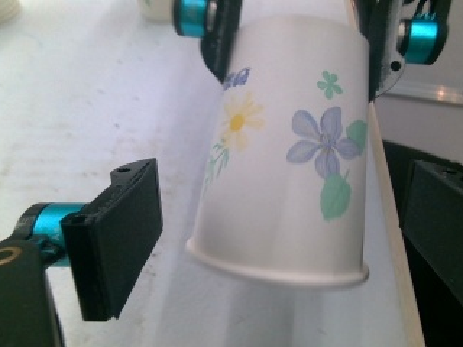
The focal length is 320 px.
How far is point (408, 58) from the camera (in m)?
0.115
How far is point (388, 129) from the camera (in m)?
0.930
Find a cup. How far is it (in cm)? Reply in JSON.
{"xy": [287, 145], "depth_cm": 9.3}
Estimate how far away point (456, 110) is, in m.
0.988
